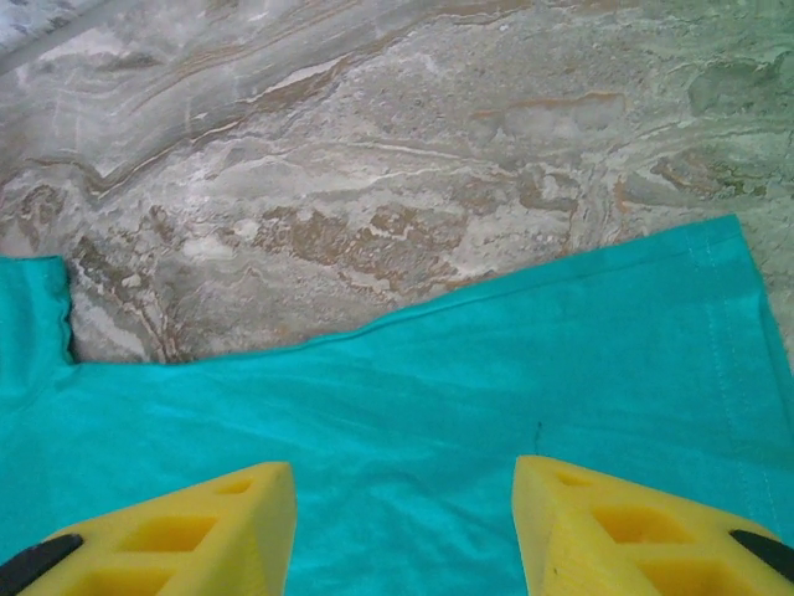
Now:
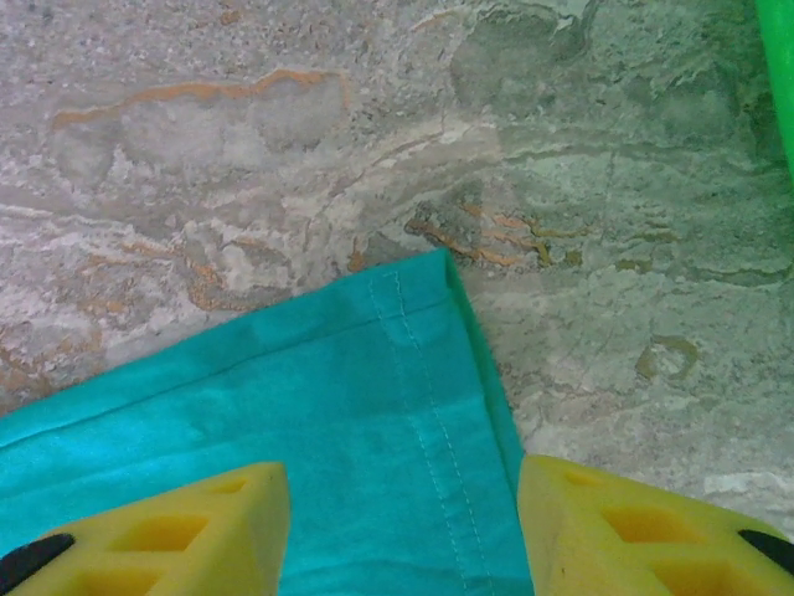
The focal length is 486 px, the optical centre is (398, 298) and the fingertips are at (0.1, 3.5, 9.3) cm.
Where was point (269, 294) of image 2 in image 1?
[565, 202]
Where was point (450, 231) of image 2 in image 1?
[678, 173]
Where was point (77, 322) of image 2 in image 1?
[457, 210]
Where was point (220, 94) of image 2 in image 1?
[557, 104]
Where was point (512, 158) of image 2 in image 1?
[722, 135]
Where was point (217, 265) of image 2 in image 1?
[538, 185]
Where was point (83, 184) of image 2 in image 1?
[478, 144]
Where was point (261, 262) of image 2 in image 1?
[563, 185]
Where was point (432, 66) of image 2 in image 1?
[677, 89]
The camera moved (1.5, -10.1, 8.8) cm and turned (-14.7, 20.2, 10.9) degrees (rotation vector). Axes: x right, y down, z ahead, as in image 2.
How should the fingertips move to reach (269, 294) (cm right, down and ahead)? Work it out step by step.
Same point in image 1: (565, 202)
Lens distortion: small
Without the rotation = (565, 202) rotated by (14.7, -20.2, -10.9) degrees = (360, 55)
Disparity in y = 55 - 294 = -239 px
Pixels from centre = 55 - 298 = -243 px
Depth = (focal length * move down - pixels from centre * move ahead) / disparity = (486 * (-10.1) - (-243) * 8.8) / (-239) = (-4908.6 - (-2138.4)) / (-239) = -2770.2 / (-239) = 11.6 cm
Right of the camera = (x - centre x) * depth / focal length = (269 - 398) * 11.6 / 486 = -3.1 cm
Down from the camera = (y - centre y) * depth / focal length = (294 - 298) * 11.6 / 486 = -0.1 cm
From the fingertips = (right, down, depth) - fingertips = (-3.1, -0.1, 11.6) - (0.1, 3.5, 9.3) = (-3.2, -3.6, 2.3) cm
Between the fingers? no
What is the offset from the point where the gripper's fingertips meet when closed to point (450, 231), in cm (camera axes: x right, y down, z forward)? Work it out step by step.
Same point in image 1: (678, 173)
Lens distortion: small
Without the rotation = (678, 173) rotated by (14.7, -20.2, -10.9) degrees = (461, 16)
Disparity in y = 16 - 231 = -215 px
Pixels from centre = 16 - 298 = -282 px
Depth = (focal length * move down - pixels from centre * move ahead) / disparity = (486 * (-10.1) - (-282) * 8.8) / (-215) = (-4908.6 - (-2481.6)) / (-215) = -2427 / (-215) = 11.3 cm
Right of the camera = (x - centre x) * depth / focal length = (450 - 398) * 11.3 / 486 = 1.2 cm
Down from the camera = (y - centre y) * depth / focal length = (231 - 298) * 11.3 / 486 = -1.6 cm
From the fingertips = (right, down, depth) - fingertips = (1.2, -1.6, 11.3) - (0.1, 3.5, 9.3) = (1.1, -5.1, 2.0) cm
Between the fingers? no
